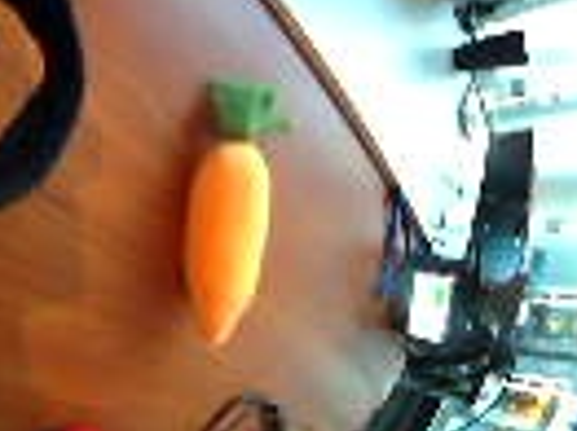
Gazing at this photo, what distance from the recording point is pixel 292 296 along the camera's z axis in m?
0.40

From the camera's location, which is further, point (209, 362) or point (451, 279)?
point (451, 279)

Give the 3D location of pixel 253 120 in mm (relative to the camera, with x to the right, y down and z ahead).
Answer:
(-28, -80, 281)

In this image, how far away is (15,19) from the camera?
0.14m

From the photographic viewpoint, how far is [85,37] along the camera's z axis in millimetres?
184

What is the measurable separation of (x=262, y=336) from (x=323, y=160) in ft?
0.69

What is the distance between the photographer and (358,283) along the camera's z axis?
50.7 cm

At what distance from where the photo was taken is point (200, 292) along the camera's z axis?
0.26 m

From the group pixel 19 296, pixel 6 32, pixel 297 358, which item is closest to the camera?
pixel 6 32

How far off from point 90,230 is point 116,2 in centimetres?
18.3

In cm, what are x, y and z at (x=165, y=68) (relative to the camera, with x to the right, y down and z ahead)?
(-9.7, -11.7, 23.8)

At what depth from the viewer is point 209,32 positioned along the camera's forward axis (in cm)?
26.3

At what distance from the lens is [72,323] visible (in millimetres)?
225

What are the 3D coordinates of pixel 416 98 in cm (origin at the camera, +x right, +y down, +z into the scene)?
(21.8, -17.6, 53.2)

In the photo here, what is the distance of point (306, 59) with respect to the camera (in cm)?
36.2

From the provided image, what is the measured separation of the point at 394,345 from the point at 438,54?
1.792 feet

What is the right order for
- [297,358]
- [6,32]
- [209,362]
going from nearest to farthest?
[6,32]
[209,362]
[297,358]

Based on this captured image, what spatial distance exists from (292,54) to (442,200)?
454 mm

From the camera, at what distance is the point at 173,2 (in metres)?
0.23

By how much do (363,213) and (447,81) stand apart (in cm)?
36.4

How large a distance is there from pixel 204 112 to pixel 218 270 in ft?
0.44

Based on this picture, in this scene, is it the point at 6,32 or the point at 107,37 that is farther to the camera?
the point at 107,37

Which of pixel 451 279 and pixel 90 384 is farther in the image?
pixel 451 279
